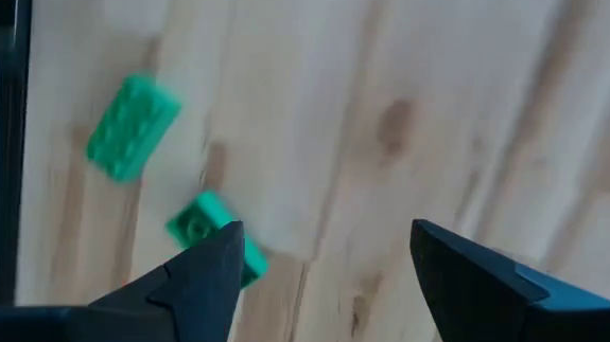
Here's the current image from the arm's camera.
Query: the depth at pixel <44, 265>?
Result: 25.7 centimetres
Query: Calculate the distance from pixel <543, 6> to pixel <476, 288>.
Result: 18.9 centimetres
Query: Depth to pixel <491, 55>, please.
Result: 19.8 centimetres
